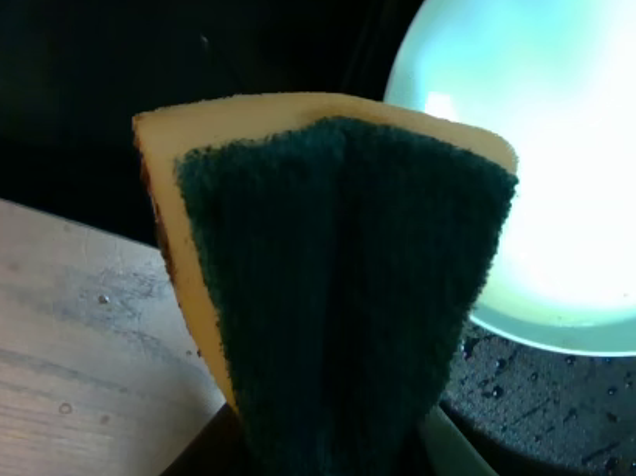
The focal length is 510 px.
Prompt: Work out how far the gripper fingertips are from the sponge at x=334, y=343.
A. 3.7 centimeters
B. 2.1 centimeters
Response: A.

